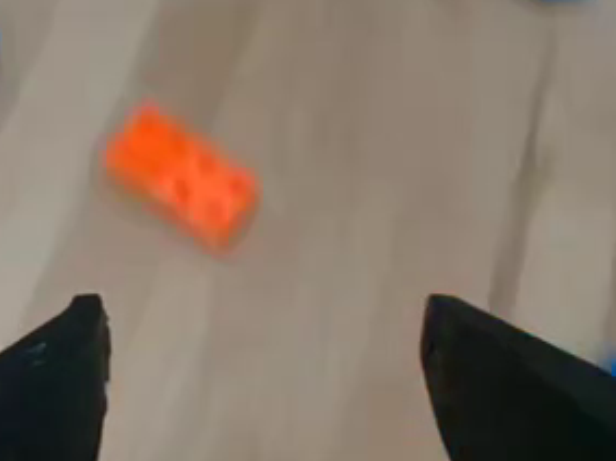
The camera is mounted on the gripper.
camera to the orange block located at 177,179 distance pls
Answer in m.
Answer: 0.295
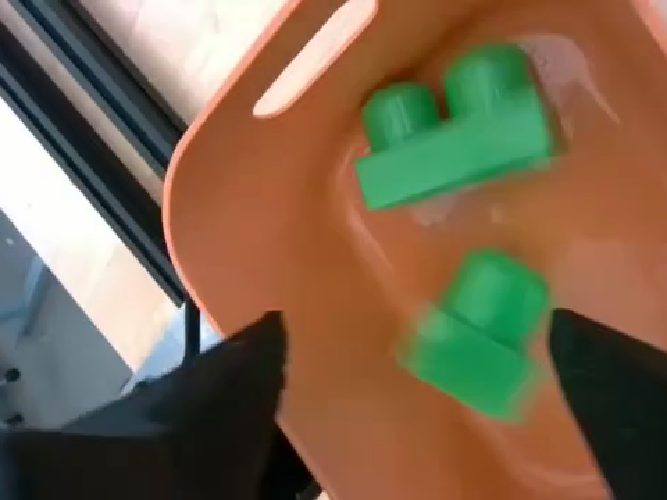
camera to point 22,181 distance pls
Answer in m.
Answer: 0.342
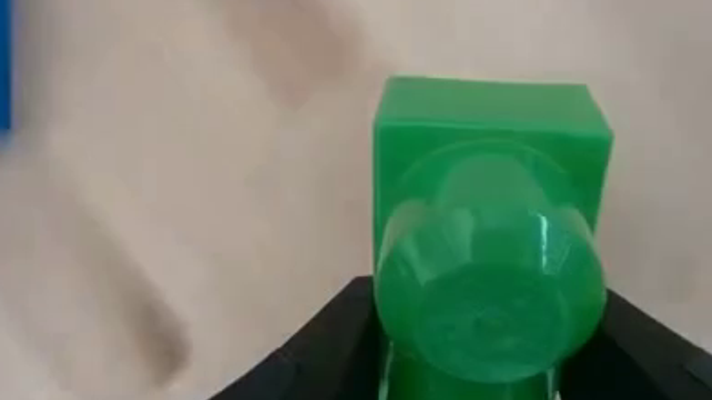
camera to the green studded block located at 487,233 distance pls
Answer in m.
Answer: 0.064
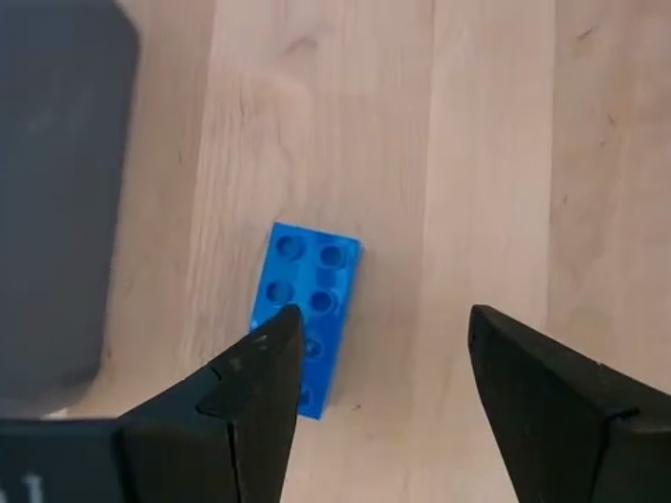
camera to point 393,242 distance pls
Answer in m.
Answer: 0.173
